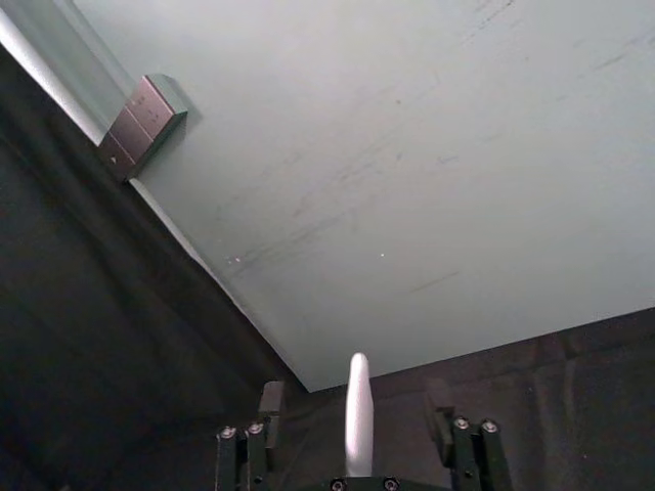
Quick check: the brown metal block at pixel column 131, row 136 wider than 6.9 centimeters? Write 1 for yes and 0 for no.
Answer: 1
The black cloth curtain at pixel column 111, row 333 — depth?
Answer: 88.2 centimeters
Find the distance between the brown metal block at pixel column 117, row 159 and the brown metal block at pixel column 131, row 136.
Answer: 8.5 centimeters
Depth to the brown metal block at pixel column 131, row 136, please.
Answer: 83.1 centimeters
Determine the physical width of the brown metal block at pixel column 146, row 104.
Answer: 8.7 centimeters
